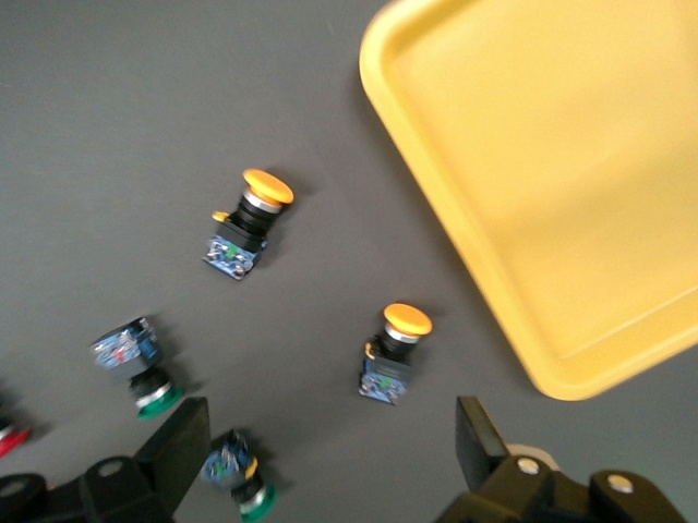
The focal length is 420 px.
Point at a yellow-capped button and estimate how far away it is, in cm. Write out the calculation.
Location: (406, 318)
Opposite edges: (386, 307), (429, 332)
Apparent size = sqrt((429 - 386)**2 + (332 - 307)**2) = 50 px
True size ~ 3.9 cm
Distance from the camera = focal length * true size / apparent size = 420 * 3.9 / 50 = 32.8 cm
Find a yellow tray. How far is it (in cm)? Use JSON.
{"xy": [539, 119], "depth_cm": 31.1}
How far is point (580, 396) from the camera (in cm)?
34.6
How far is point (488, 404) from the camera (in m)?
0.384
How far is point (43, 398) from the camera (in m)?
0.380
